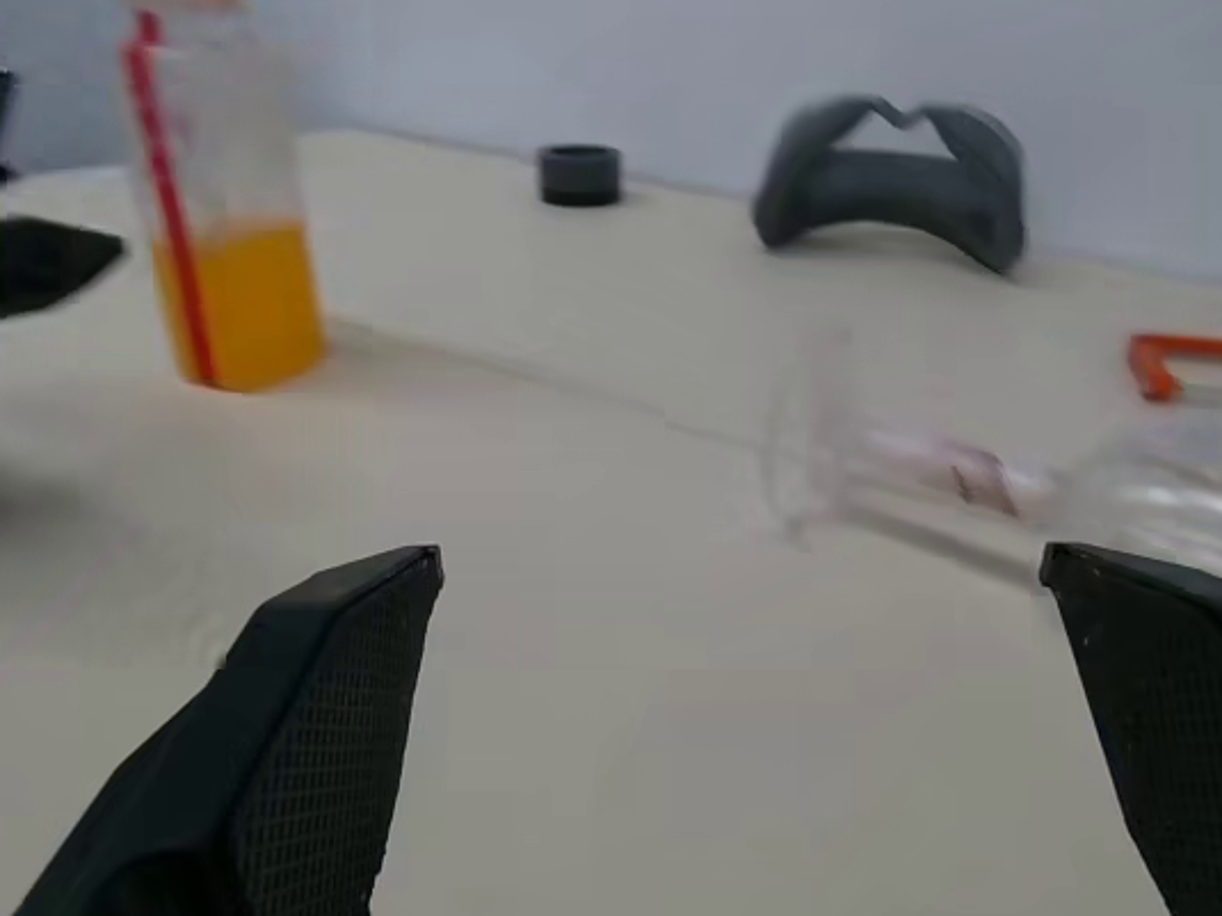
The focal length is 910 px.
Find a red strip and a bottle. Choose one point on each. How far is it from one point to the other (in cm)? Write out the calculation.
Red strip: pixel (140, 62), depth ≈ 32.7 cm
Bottle: pixel (220, 202), depth ≈ 36.4 cm
Difference across the image ≈ 4.2 cm
Depth difference = 36.4 - 32.7 = 3.7 cm
Total distance = √(difference across the image² + depth difference²) = √(4.2² + 3.7²) = 5.6 cm
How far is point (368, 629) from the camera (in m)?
0.079
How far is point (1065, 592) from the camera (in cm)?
9.9
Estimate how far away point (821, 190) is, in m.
0.599
